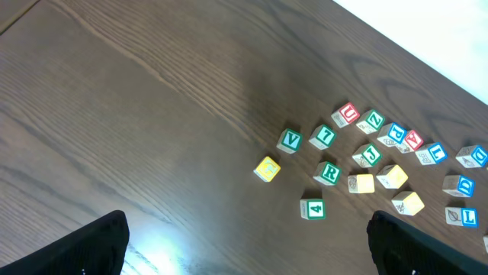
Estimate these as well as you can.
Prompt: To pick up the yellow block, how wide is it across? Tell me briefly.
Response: Edge to edge, the yellow block spans 3.0 cm.

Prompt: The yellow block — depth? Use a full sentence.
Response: The distance between the camera and the yellow block comes out to 39.5 cm.

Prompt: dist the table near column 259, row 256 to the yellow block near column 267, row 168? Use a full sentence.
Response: As the crow flies, the table to the yellow block is 14.2 cm.

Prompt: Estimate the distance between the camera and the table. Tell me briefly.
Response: From the lens, the table is about 39.6 cm away.

